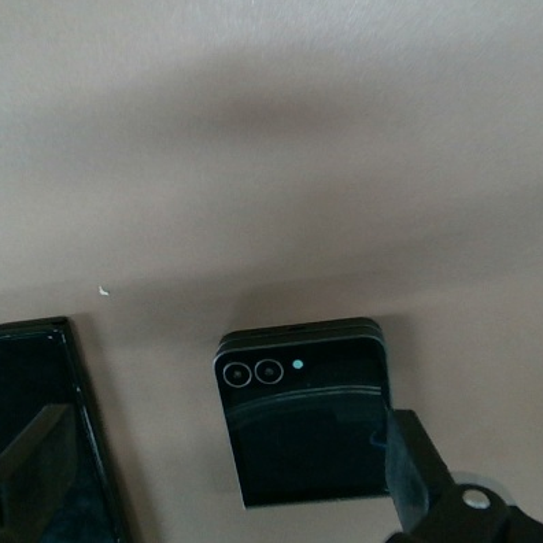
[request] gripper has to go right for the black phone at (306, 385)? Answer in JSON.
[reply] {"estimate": true}
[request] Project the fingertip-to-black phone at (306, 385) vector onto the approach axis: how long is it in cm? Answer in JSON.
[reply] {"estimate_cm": 5.4}
